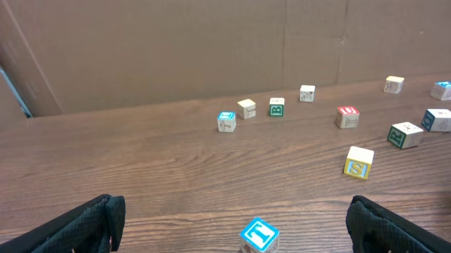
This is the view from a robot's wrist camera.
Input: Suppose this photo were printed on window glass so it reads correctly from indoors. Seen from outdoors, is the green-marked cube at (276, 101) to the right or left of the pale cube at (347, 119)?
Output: right
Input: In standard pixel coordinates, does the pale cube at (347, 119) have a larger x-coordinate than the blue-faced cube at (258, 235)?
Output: yes
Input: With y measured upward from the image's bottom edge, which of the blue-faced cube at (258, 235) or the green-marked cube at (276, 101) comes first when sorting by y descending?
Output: the green-marked cube
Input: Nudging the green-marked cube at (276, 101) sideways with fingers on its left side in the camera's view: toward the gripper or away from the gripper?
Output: away from the gripper
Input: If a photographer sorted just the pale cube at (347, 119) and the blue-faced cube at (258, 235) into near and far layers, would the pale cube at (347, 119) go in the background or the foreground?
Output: the background
